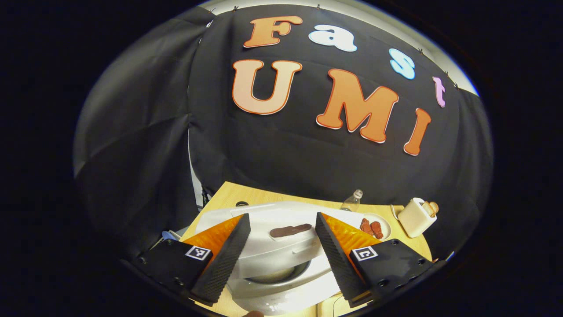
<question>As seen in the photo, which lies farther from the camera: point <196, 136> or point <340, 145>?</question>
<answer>Point <196, 136> is deeper.</answer>
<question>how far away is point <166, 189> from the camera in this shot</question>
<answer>About 57.8 centimetres.</answer>
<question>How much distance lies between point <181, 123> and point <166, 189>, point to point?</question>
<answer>42.6 centimetres</answer>
